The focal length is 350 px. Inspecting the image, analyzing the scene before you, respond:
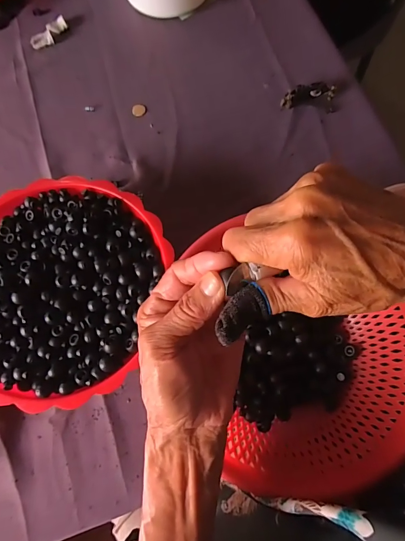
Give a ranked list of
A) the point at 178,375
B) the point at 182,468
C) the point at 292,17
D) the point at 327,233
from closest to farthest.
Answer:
1. the point at 327,233
2. the point at 178,375
3. the point at 182,468
4. the point at 292,17

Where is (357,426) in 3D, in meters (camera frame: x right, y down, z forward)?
(0.155, 0.156, 0.347)

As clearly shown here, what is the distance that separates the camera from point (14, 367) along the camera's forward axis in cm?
34.9

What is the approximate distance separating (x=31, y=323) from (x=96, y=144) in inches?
10.97

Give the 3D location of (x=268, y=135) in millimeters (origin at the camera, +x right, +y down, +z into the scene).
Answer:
(94, -193, 498)

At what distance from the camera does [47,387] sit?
13.35 inches

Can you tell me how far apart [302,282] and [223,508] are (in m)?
0.28

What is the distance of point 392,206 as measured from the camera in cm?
17.9

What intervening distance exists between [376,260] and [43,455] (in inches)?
15.65

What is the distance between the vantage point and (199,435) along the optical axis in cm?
21.2

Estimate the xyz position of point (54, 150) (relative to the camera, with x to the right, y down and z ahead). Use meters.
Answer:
(-0.213, -0.171, 0.500)

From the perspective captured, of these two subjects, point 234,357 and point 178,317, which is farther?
point 234,357

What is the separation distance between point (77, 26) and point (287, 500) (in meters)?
0.70

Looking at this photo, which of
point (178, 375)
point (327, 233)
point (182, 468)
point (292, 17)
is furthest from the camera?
point (292, 17)

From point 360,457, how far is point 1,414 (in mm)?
374

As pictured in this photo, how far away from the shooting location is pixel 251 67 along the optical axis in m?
0.53

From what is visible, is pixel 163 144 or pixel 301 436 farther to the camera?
pixel 163 144

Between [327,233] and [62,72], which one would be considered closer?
[327,233]

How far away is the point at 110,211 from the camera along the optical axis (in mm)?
390

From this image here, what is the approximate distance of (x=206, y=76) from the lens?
0.53m

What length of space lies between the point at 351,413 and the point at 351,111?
0.40m

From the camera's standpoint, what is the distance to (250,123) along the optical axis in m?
0.51

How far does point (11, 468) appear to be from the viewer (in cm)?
37.8
